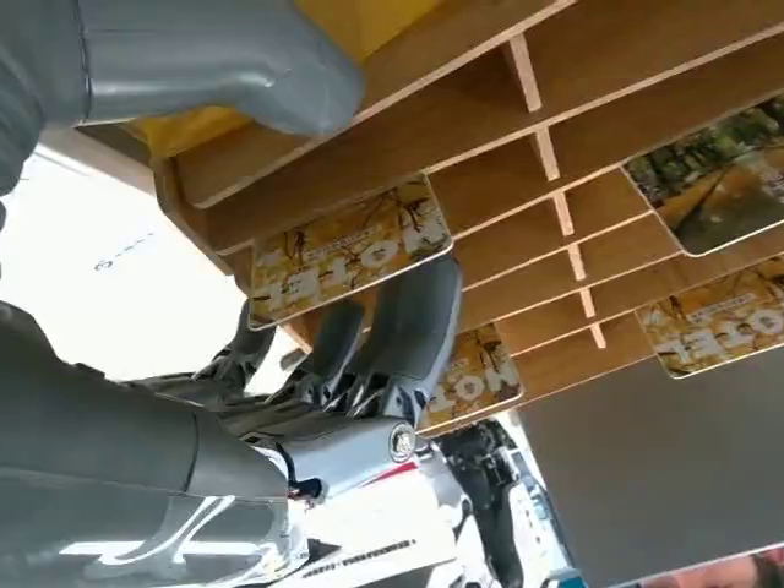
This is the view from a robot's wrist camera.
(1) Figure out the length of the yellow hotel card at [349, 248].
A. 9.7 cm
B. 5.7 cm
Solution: B
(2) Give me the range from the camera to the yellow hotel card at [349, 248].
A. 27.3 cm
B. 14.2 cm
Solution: B
